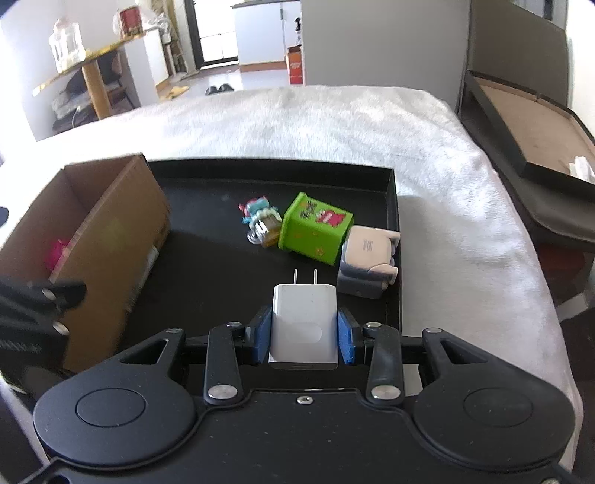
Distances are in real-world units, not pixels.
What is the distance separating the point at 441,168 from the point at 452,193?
0.050m

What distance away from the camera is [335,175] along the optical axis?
29.3cm

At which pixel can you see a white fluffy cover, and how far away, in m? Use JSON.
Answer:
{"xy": [335, 123], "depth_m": 0.426}

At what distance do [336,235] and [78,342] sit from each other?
20.6 cm

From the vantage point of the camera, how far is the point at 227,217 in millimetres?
282

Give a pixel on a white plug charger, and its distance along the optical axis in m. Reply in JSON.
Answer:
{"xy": [304, 328], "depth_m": 0.123}

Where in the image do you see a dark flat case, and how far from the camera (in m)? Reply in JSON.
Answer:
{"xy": [532, 149], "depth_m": 0.364}

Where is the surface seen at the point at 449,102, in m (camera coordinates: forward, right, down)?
(1.268, 0.817, -0.817)

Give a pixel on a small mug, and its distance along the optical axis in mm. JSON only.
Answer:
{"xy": [260, 222], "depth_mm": 251}

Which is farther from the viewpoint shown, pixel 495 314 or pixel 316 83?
pixel 316 83

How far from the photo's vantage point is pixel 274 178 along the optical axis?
12.19 inches

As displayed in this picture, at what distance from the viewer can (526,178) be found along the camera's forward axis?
0.331m

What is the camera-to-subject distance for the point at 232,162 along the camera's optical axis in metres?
0.304

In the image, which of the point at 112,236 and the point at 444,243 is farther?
the point at 444,243

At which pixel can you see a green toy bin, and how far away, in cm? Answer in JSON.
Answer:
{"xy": [316, 229], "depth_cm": 20.8}

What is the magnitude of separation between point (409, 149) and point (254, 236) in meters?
0.260

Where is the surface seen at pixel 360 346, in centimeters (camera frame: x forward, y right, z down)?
(9.1, 1.9, 3.5)

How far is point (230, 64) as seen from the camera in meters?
2.461

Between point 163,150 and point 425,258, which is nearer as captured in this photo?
point 425,258

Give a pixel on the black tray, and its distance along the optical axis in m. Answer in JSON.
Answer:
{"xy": [208, 261], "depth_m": 0.246}

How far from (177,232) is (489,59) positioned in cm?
75.5

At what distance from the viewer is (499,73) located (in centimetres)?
46.0

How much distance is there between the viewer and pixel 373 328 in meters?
0.095
